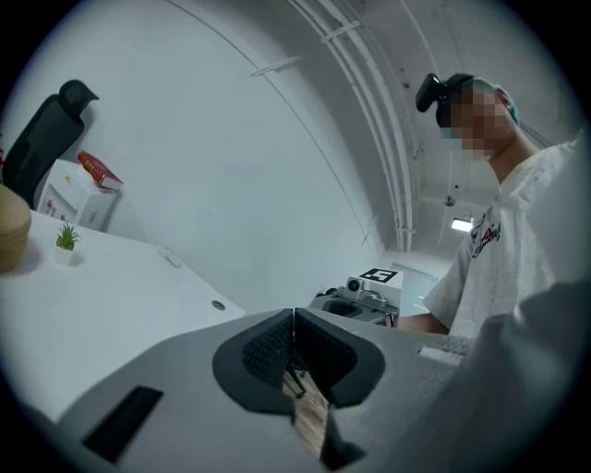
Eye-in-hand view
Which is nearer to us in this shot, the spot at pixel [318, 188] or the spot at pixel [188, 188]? spot at pixel [188, 188]
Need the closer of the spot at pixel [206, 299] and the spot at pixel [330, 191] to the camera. spot at pixel [206, 299]
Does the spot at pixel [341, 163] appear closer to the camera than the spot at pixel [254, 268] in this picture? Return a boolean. False
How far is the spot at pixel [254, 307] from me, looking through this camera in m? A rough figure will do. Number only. 1.2
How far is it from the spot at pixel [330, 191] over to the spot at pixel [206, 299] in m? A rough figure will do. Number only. 1.5
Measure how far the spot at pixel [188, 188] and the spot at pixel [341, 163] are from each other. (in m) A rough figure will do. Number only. 1.6
